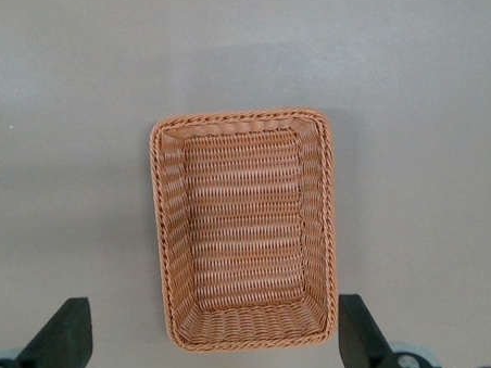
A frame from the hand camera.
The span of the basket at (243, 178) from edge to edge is 23.7 cm.
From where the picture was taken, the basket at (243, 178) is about 61.9 cm away.
